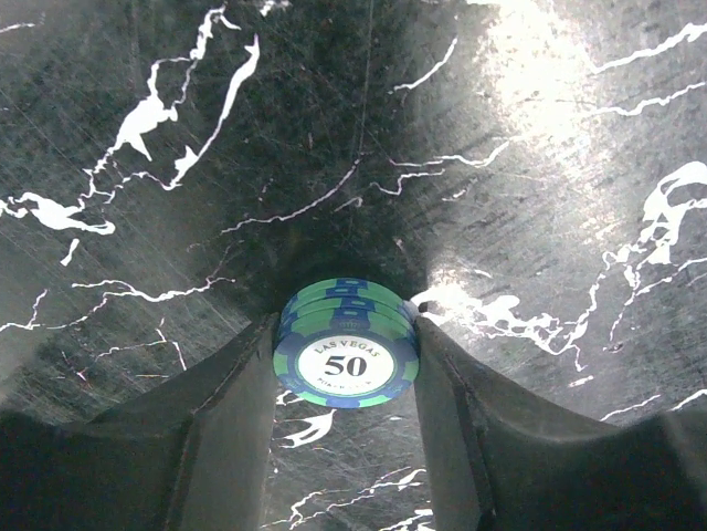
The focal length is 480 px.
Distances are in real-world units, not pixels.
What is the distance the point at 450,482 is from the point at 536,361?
0.08 metres

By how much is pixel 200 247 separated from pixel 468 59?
82 mm

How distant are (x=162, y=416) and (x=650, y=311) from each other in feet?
0.46

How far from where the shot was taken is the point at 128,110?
0.11m

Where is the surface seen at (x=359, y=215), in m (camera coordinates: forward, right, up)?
(0.124, 0.002, 0.013)

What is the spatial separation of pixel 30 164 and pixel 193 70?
50 millimetres

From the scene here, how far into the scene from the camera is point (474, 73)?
102mm

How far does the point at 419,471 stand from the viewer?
0.20 metres

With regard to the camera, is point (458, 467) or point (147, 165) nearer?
point (458, 467)

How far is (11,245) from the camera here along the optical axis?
5.12 inches

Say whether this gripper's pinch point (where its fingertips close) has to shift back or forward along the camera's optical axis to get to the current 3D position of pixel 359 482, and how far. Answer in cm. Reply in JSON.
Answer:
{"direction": "forward", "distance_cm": 6.1}

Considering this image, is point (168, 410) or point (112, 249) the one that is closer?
point (168, 410)

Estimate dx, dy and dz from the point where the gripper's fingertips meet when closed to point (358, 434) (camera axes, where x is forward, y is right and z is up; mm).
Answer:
(37, 5, -47)

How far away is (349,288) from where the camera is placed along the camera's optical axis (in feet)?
0.43

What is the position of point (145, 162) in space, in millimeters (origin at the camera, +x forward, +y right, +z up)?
(115, -50, 25)

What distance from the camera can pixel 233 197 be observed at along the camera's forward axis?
121mm

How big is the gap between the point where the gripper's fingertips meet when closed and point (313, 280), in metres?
0.02

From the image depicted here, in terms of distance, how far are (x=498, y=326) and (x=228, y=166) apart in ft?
0.31

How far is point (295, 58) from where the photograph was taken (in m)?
0.10

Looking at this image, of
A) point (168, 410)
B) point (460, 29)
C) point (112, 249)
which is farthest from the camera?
point (112, 249)

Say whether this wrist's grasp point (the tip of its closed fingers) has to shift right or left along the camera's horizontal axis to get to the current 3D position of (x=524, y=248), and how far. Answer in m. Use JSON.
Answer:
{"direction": "right", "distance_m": 0.049}

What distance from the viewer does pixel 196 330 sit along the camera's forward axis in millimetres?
150

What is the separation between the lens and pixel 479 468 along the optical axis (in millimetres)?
71

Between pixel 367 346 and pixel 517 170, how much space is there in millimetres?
58

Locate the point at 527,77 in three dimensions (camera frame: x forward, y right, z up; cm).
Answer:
(10.2, 3.7, 4.0)

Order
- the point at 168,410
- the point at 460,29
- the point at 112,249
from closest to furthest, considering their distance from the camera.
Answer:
1. the point at 168,410
2. the point at 460,29
3. the point at 112,249
